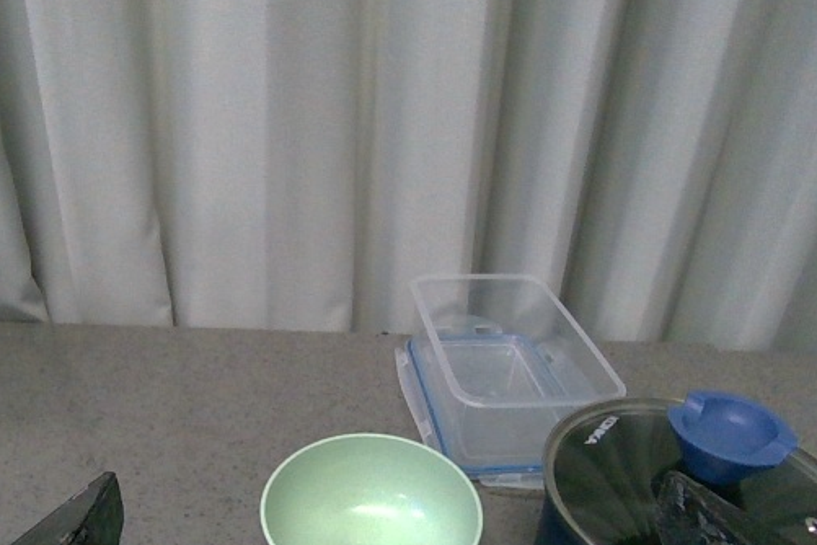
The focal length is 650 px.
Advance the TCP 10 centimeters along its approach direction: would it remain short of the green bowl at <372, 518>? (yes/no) yes
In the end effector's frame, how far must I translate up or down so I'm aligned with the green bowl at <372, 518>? 26.2 centimeters down
